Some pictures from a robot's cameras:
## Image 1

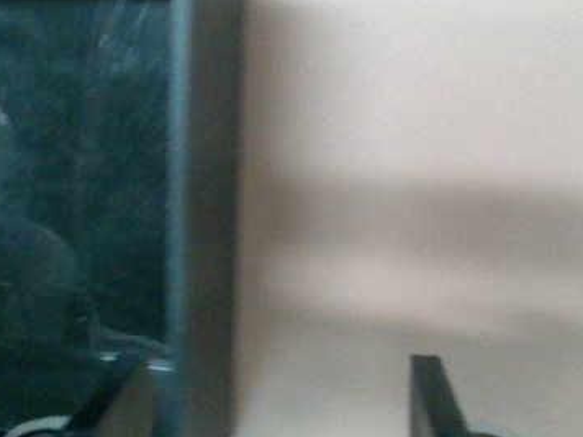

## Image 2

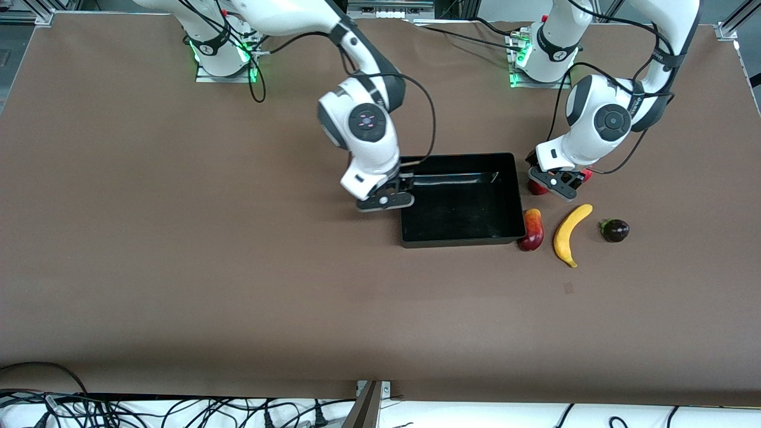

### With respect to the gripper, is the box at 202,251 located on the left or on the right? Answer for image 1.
left

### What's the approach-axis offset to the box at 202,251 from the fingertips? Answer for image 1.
0.044 metres

